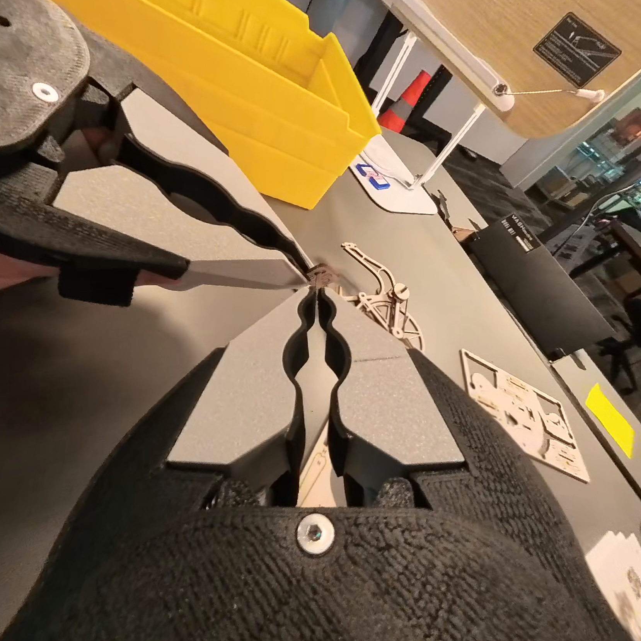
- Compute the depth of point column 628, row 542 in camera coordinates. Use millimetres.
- 280 millimetres
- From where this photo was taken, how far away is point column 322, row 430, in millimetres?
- 202 millimetres
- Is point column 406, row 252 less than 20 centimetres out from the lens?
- No
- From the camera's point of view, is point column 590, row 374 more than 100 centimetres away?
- No
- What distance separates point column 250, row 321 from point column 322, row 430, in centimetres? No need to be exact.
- 9 centimetres
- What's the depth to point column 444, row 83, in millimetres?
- 1536 millimetres
